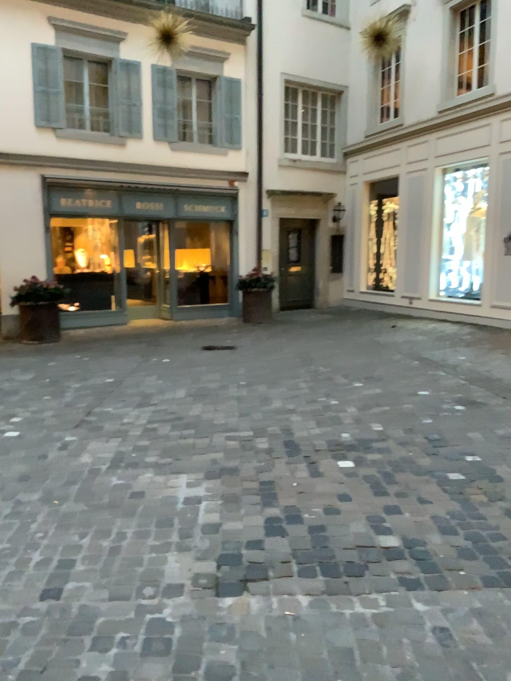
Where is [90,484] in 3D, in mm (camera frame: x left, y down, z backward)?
(942, 869, -3268)

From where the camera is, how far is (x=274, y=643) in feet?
6.47

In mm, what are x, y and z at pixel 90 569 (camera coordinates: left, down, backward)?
(697, 1006, -2420)

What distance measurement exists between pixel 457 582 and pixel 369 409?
2352 mm

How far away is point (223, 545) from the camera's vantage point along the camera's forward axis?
2.62 meters

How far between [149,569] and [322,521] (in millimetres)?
893

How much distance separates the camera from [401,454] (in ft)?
12.1

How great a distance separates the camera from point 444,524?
2.80m

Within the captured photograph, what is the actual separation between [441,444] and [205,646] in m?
2.39

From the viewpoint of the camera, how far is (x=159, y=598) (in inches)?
87.4

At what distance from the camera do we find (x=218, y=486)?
3.24 metres

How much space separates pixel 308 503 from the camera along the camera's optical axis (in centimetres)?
305

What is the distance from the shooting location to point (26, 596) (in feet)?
7.39

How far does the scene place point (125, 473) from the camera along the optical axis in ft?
11.2

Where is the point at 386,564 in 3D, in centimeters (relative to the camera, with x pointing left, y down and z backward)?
(-57, 100, -246)

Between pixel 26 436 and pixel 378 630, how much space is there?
2976 mm
